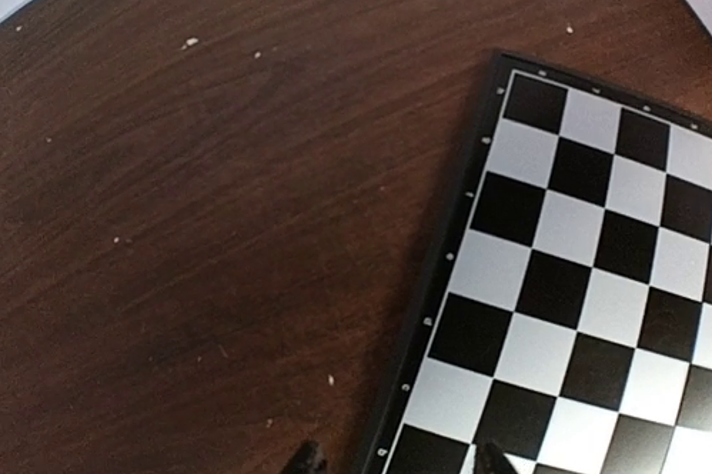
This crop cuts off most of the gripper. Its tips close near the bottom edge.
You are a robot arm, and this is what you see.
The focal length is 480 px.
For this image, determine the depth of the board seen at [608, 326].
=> 207 millimetres
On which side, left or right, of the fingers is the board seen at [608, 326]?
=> right
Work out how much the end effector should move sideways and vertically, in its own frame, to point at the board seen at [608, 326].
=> 98 millimetres right / 46 millimetres down
